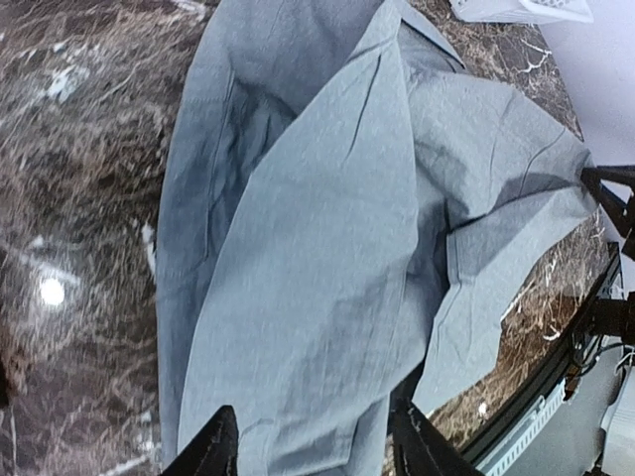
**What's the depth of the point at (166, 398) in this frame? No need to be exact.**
About 20 centimeters.

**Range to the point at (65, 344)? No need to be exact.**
About 18 centimeters.

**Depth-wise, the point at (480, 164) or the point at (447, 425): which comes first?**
The point at (480, 164).

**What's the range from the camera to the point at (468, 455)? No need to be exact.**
About 31 centimeters.

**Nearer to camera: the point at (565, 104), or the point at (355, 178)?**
The point at (355, 178).

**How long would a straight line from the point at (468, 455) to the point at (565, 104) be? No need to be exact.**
About 56 centimeters.

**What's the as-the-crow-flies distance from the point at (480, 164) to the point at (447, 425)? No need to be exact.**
About 26 centimeters.

